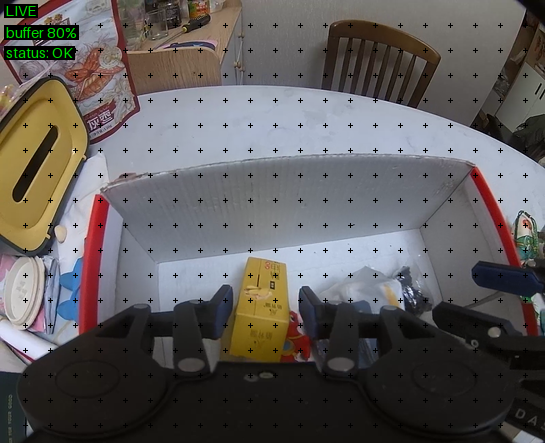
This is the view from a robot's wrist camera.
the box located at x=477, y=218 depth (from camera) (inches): 6.1
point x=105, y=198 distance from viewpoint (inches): 5.1
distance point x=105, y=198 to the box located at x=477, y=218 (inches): 10.7
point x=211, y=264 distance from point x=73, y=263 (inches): 6.0
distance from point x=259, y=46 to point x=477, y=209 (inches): 38.0
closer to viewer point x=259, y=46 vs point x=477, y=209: point x=477, y=209
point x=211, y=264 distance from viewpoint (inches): 8.6
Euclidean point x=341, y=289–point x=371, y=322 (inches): 2.9
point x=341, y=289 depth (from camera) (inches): 6.5
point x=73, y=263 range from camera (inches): 8.1
